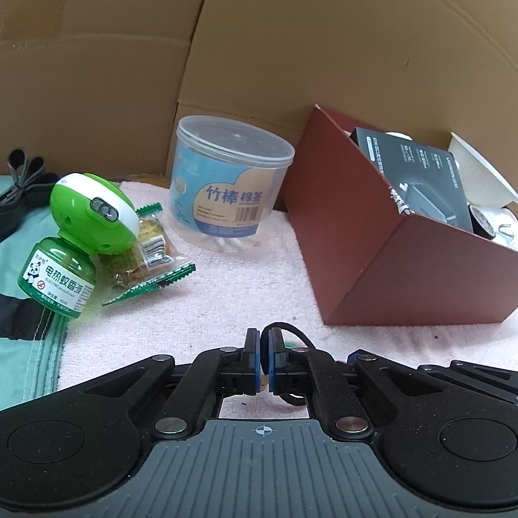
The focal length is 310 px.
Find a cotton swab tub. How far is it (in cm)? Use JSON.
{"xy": [224, 180], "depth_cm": 20.1}
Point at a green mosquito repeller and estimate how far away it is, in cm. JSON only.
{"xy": [84, 229], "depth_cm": 14.3}
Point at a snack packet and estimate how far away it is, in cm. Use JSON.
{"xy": [152, 250], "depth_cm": 19.0}
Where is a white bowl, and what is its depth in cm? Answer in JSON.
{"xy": [484, 176], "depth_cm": 25.0}
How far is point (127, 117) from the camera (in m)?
0.26
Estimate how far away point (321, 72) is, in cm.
25.2
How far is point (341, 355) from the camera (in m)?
0.20
